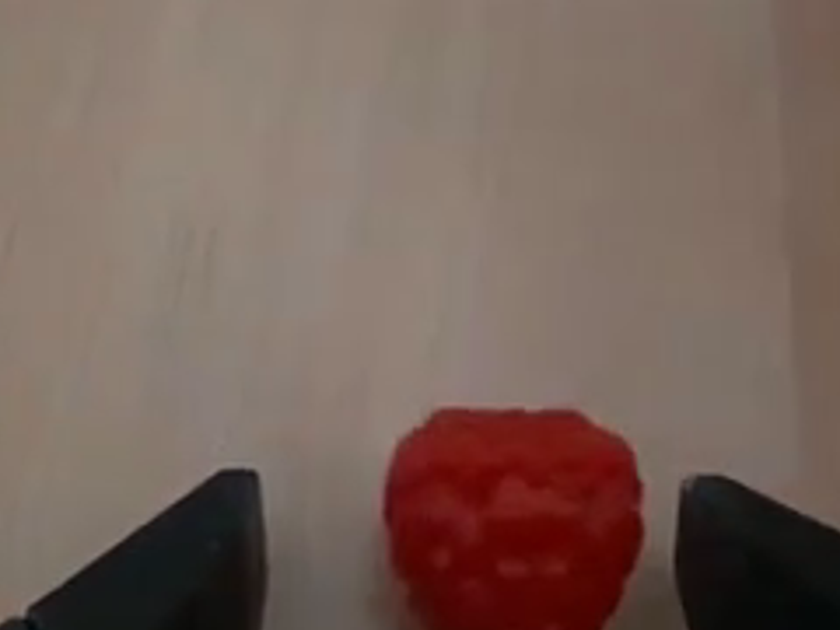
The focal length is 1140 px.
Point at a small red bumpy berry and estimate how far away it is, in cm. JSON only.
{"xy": [516, 495], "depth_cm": 10.0}
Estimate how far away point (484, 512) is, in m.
0.100
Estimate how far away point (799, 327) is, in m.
0.132
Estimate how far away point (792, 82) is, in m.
0.149
